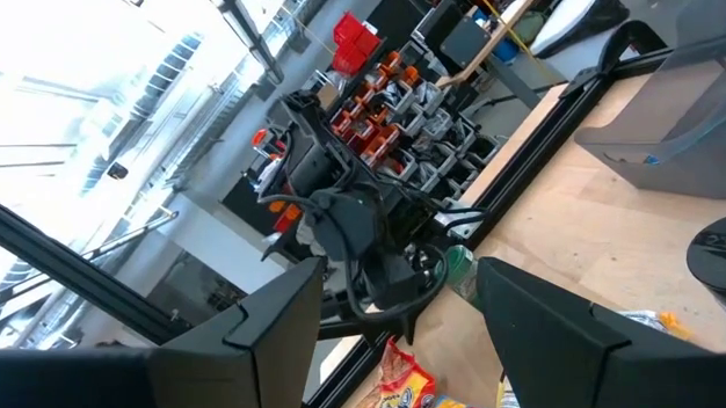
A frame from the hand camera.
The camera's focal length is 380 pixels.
Roughly how much farther back than the point at (685, 312) is the point at (22, 46)?
[1] 3.57m [2] 2.34m
2
nearer the camera? the point at (401, 64) or the point at (665, 75)
[1] the point at (401, 64) [2] the point at (665, 75)
2
Measure how far the point at (685, 312) and the point at (22, 46) are from each other.
[1] 3.70m [2] 5.24m [3] 7.43m [4] 10.52m
1
Estimate the distance that separates the point at (401, 64) and the point at (33, 126).
[1] 3.21m [2] 2.23m [3] 1.55m
1
Which is further off, the point at (33, 126) or the point at (421, 198)?
[1] the point at (33, 126) [2] the point at (421, 198)
1
Depth to the point at (81, 139), please.
[1] 7.03m [2] 3.63m
2
